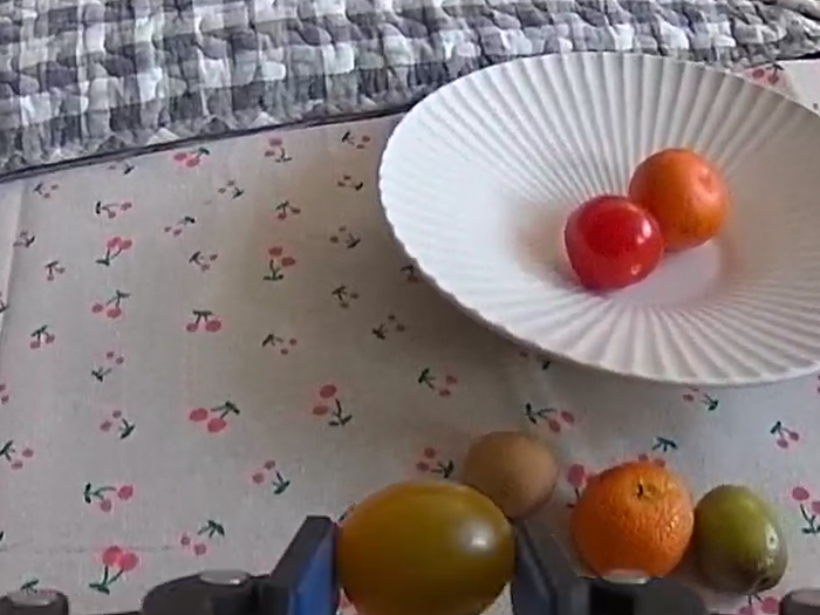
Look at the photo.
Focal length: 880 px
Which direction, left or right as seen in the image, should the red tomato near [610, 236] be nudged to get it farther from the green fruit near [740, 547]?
Left
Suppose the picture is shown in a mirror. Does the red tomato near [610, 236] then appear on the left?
Yes
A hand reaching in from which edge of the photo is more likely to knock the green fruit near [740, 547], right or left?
Right
